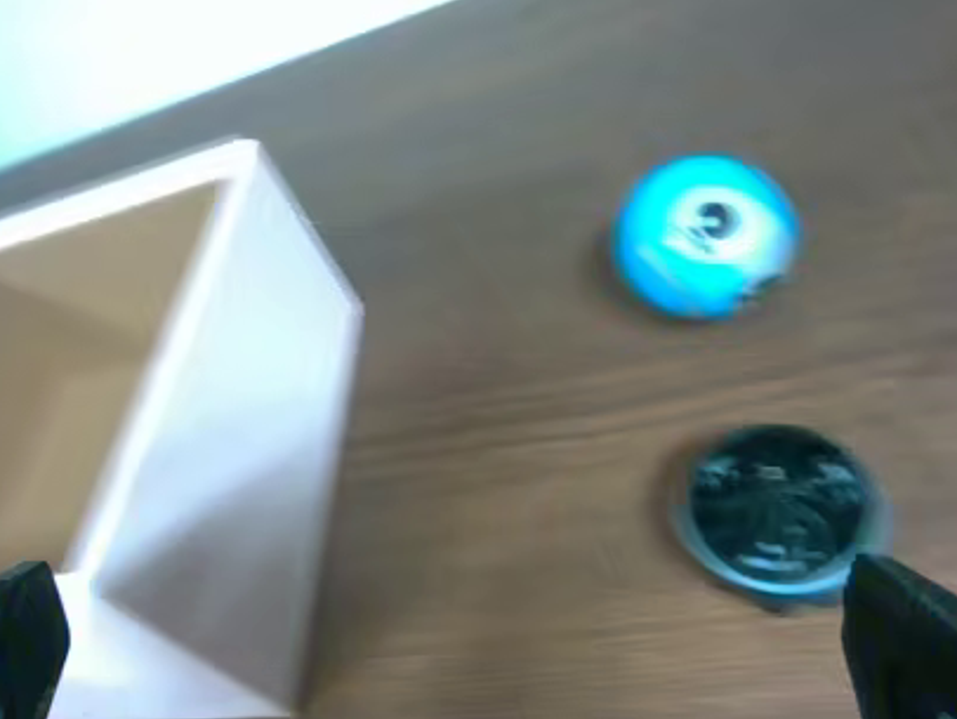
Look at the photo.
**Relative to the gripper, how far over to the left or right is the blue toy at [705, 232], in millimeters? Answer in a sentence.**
Lining my fingers up with the blue toy at [705, 232] takes a sideways move of 90 mm right.

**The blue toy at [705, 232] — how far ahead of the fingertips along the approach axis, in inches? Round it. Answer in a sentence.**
For the fingertips to be even with the blue toy at [705, 232], the arm must advance 7 in.

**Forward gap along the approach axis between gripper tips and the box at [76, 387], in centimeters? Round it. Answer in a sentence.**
Counting only the direction the gripper points, the box at [76, 387] is ahead of the jaw tips by 29 cm.

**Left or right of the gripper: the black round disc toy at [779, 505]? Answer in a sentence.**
In this image, the black round disc toy at [779, 505] sits on the gripper's right.

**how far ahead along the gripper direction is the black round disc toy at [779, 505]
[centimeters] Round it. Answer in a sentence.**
The approach depth from the fingertips to the black round disc toy at [779, 505] is about 10 cm.

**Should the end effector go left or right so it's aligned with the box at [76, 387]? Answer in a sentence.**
For alignment with the box at [76, 387], the direction of travel is left.

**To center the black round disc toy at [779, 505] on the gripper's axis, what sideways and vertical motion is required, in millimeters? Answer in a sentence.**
Aligning the claw with the black round disc toy at [779, 505] in gripper coordinates takes 95 mm right and 62 mm down.

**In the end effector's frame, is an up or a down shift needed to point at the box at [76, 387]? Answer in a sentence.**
To aim directly at the box at [76, 387], the end effector must shift, in its own frame, down.

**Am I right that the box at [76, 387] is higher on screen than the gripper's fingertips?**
Yes.

